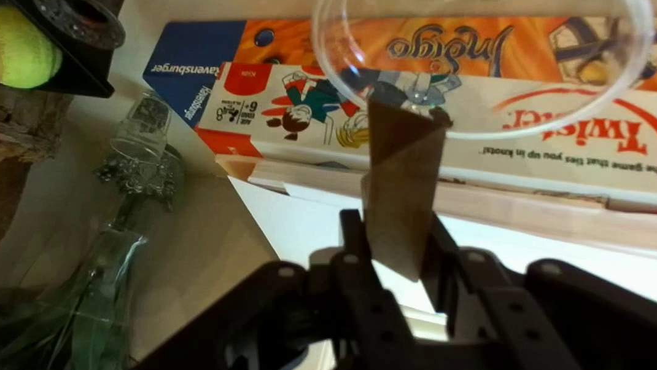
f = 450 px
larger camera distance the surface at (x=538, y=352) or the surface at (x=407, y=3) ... surface at (x=407, y=3)
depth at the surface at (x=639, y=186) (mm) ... 194
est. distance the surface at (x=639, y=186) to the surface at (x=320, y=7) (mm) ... 192
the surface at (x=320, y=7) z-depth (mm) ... 277
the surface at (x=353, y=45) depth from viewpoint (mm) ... 267
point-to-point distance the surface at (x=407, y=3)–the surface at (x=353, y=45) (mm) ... 38
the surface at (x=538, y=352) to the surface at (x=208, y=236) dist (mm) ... 529
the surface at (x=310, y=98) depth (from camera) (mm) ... 242
